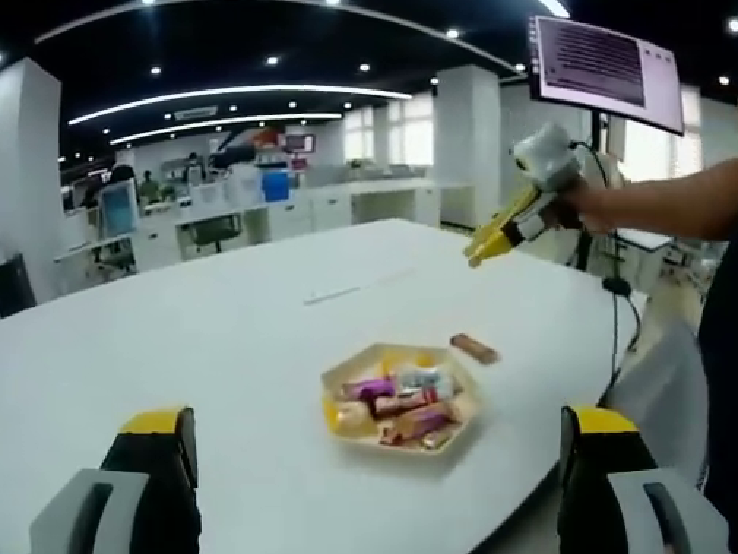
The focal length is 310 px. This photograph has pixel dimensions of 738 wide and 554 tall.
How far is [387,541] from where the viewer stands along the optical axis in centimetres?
21.1

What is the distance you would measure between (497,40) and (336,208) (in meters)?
3.158

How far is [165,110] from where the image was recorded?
14.897ft

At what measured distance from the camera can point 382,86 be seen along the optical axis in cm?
525.1

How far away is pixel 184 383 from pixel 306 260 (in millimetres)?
618

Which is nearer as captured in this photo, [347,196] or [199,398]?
[199,398]

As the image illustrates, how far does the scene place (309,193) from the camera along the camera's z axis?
2.870 m

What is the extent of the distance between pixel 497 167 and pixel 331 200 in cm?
298.5

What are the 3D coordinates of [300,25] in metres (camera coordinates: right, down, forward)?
(-0.822, -2.986, 2.701)

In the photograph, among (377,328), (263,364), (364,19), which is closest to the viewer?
(263,364)

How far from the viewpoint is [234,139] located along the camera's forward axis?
236.99 inches

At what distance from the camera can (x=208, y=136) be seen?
229.03 inches

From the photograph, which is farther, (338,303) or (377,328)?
(338,303)

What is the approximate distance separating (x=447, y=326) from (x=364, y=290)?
246 millimetres

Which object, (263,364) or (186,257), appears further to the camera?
(186,257)

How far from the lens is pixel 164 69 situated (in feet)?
9.558

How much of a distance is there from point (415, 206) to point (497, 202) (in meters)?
1.958

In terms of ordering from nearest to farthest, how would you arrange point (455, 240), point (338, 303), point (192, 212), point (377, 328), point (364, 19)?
point (377, 328) → point (338, 303) → point (455, 240) → point (192, 212) → point (364, 19)

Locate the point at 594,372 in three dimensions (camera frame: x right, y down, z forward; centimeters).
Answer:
(38.2, 16.0, 40.5)

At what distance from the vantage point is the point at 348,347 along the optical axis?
1.744ft

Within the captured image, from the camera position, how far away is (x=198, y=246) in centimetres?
302.3

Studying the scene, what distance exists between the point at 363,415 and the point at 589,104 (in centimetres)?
107.1

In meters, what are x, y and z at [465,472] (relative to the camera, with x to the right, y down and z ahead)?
(0.107, 0.217, 0.281)
